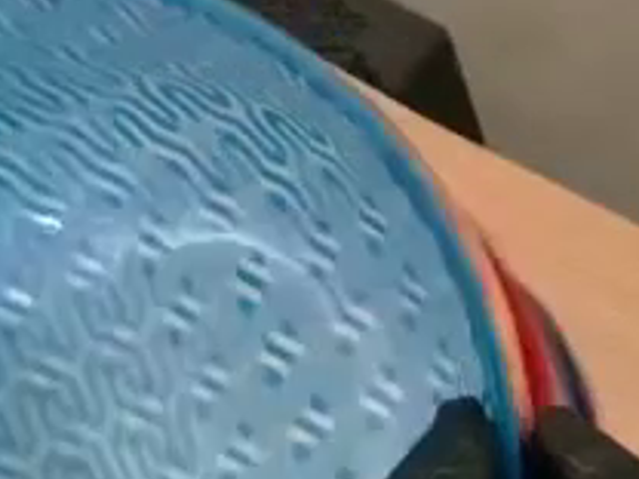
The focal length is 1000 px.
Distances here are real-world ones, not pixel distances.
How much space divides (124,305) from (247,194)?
0.03 metres

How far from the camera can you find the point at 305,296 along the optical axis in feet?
0.45

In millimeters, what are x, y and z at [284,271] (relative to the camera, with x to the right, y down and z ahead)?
(-4, 5, 139)

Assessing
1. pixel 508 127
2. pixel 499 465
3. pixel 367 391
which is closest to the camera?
pixel 499 465

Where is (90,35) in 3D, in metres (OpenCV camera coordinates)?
(-0.030, -0.027, 0.139)

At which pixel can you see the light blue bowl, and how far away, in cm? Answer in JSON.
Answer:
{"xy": [44, 333], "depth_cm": 15.3}

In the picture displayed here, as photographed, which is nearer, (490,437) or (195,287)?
(490,437)

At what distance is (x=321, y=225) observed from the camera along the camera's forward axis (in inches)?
5.32

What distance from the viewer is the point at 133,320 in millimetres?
150

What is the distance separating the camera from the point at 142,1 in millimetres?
134

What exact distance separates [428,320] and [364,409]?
0.02 m

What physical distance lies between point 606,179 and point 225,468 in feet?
3.50

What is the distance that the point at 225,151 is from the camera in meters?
0.14

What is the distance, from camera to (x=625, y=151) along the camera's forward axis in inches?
45.58

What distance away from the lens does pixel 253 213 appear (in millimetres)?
140

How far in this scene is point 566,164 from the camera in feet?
3.84

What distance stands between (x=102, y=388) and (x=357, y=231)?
47 millimetres
